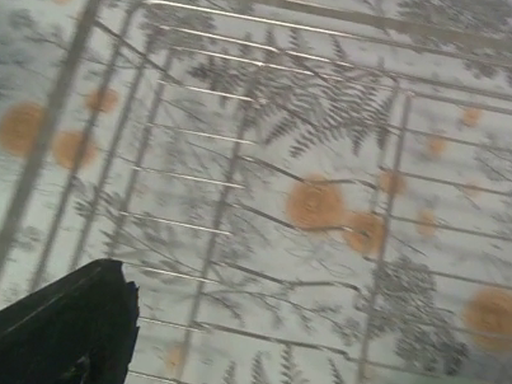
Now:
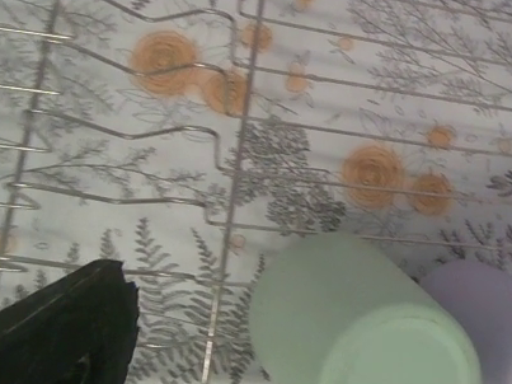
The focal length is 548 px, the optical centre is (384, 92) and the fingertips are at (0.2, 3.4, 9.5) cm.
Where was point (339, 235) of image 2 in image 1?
[461, 379]
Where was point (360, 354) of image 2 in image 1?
out of view
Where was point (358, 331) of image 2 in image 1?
out of view
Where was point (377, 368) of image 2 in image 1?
out of view
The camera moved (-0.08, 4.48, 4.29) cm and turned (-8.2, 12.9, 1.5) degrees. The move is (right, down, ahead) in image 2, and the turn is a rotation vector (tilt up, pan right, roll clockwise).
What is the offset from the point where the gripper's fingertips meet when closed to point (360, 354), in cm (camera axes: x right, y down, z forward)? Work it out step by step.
In image 1: out of view, so can't triangulate
Depth by eye ~ 18.3 cm
Right of the camera = (x - centre x) * depth / focal length = (360 - 384) * 18.3 / 548 = -0.8 cm
Down from the camera = (y - centre y) * depth / focal length = (354 - 92) * 18.3 / 548 = 8.7 cm
Offset = (right, down, depth) - fingertips = (-0.8, 8.7, 18.3) - (0.2, 3.4, 9.5) = (-1.0, 5.3, 8.8) cm
Between the fingers? no
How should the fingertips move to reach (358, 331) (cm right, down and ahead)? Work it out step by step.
In image 1: out of view, so can't triangulate
Depth by eye ~ 18.5 cm
Right of the camera = (x - centre x) * depth / focal length = (358 - 384) * 18.5 / 548 = -0.9 cm
Down from the camera = (y - centre y) * depth / focal length = (331 - 92) * 18.5 / 548 = 8.1 cm
Offset = (right, down, depth) - fingertips = (-0.9, 8.1, 18.5) - (0.2, 3.4, 9.5) = (-1.1, 4.7, 9.0) cm
Between the fingers? no
